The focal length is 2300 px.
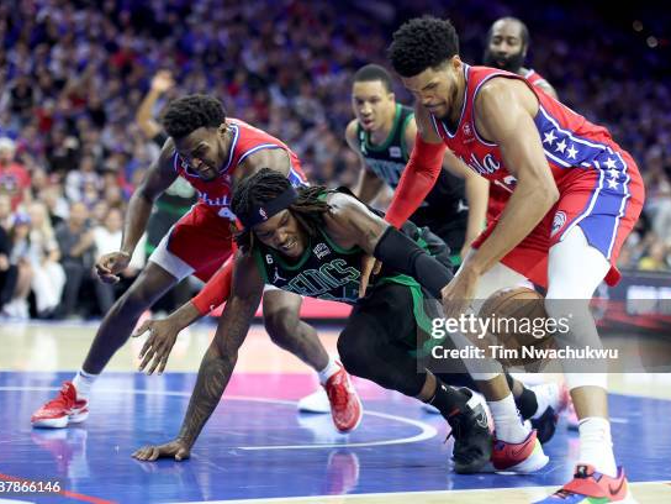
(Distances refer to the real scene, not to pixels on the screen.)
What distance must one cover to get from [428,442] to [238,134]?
2.06 metres

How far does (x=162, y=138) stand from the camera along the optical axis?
20.3m

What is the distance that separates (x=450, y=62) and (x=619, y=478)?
5.79ft

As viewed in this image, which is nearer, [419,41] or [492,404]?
[419,41]

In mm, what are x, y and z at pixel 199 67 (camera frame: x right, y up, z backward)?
(-2309, 3124, -39014)

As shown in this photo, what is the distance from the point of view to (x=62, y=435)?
1191 cm

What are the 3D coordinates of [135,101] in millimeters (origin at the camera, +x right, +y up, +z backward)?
(-3028, 2264, -34800)

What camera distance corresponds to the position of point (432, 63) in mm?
8920

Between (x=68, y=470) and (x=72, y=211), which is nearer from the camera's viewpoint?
(x=68, y=470)

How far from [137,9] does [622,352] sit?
18876mm

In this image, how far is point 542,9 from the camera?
5619cm

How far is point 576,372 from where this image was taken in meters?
8.92

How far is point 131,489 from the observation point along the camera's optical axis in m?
9.13

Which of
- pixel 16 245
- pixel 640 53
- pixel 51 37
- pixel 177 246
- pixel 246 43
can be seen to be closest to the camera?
pixel 177 246

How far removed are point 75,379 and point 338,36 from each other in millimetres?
34634

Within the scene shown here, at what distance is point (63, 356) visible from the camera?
64.7 ft

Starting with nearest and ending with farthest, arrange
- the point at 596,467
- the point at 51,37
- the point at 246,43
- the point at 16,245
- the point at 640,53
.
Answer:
the point at 596,467
the point at 16,245
the point at 51,37
the point at 246,43
the point at 640,53

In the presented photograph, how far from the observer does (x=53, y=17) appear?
36120 mm

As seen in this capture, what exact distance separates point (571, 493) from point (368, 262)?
219 cm

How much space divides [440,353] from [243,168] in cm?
135

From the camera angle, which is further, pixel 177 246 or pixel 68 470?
pixel 177 246

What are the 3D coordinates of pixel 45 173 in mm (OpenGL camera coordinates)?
(-3827, 1032, -30351)

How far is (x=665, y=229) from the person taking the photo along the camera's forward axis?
1495 inches
